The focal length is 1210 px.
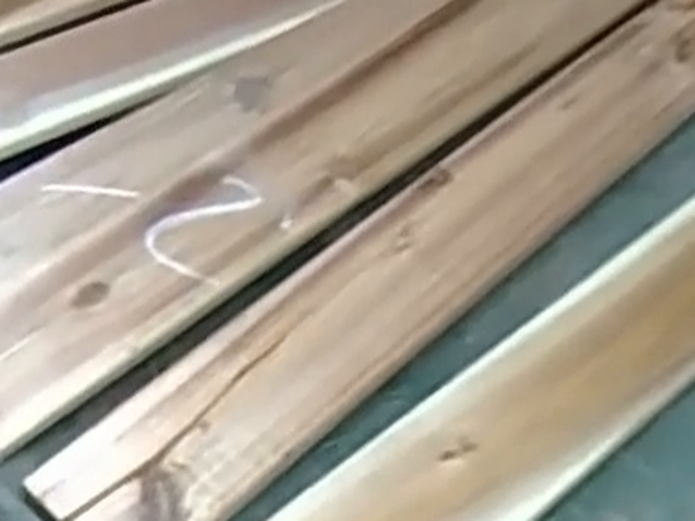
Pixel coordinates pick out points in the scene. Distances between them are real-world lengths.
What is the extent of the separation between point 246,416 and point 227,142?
0.170m

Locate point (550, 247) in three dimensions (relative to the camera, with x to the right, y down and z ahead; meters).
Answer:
(0.103, -0.007, 0.625)

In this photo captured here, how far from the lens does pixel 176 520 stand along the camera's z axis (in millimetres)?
488

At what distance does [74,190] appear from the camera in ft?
1.996

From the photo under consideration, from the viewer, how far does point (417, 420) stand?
1.767 ft

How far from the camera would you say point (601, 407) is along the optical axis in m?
0.541

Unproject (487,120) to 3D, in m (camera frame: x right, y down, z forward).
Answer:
(0.076, -0.077, 0.663)

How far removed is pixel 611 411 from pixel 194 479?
0.185 meters

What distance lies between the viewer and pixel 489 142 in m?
0.653

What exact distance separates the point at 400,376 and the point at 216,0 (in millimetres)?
290

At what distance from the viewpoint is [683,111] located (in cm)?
69.0

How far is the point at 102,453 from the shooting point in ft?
1.670

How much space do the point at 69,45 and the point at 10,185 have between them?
0.389ft

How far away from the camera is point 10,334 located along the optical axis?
54.4cm

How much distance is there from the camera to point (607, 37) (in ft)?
2.377

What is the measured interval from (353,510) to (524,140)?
0.243 m

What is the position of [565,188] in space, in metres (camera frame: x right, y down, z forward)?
(0.115, -0.039, 0.647)
